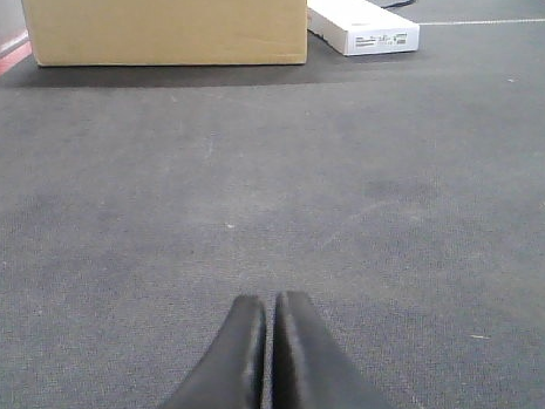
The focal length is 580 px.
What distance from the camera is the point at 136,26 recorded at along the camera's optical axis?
0.93 meters

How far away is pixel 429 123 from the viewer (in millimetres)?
706

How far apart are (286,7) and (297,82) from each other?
14.1 centimetres

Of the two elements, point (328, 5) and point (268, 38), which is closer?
point (268, 38)

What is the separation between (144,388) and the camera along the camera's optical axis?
1.080 ft

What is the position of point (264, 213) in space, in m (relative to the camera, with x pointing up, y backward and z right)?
(-0.008, -0.507, -0.007)

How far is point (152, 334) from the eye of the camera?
36.9 cm

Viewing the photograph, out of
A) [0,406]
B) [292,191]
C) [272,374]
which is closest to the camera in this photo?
[272,374]

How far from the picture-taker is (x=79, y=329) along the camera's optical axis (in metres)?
0.38

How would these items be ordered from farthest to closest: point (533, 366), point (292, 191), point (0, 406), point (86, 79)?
point (86, 79) > point (292, 191) > point (533, 366) > point (0, 406)

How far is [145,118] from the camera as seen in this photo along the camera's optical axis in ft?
2.41

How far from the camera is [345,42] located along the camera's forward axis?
3.345ft

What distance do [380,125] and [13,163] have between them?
0.42 metres

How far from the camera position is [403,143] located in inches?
25.64

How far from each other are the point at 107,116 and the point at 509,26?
90.6cm

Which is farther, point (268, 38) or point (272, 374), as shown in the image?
point (268, 38)

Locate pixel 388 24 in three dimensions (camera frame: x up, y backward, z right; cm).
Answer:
(32.7, -104.2, 21.0)

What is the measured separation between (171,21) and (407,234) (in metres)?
0.62

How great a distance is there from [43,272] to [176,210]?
12.6 cm

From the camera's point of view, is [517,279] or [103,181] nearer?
[517,279]

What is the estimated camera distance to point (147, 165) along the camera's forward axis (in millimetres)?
604

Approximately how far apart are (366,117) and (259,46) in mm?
307

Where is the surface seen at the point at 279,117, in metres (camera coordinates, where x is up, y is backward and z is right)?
(0.110, -0.733, 0.009)
